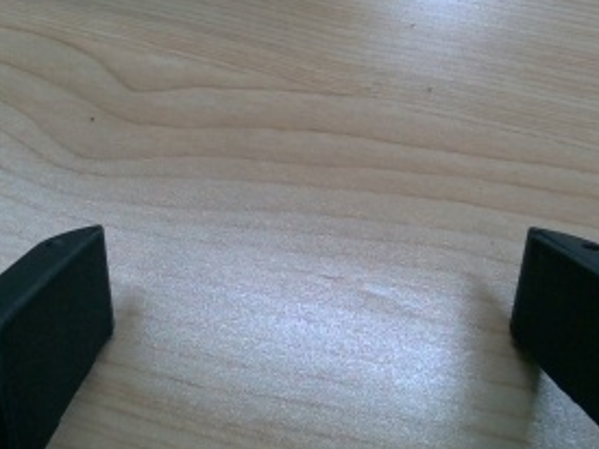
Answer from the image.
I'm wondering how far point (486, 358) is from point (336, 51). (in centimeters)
9.2 cm
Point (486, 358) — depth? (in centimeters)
10.0 cm
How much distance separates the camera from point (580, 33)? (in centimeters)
14.8 cm
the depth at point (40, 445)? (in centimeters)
6.3 cm
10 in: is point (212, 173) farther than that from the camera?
no
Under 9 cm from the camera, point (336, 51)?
no
